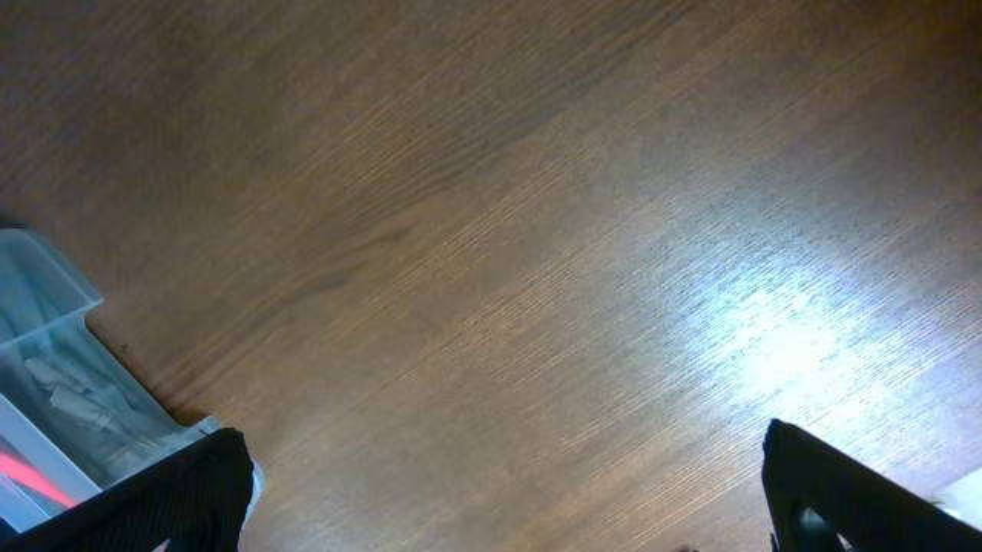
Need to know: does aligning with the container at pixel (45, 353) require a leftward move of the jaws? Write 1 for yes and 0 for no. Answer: 1
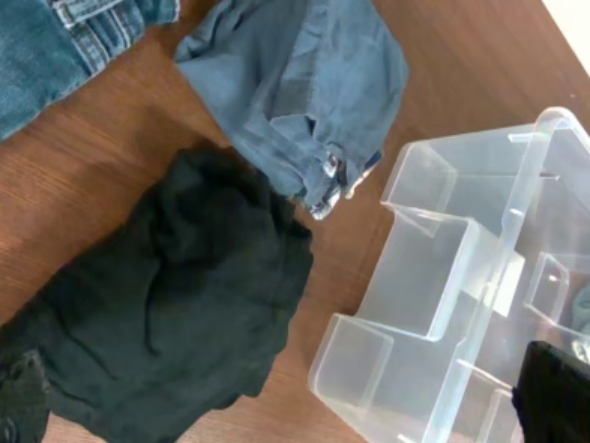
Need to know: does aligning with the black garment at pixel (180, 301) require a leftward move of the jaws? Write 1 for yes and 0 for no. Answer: 1
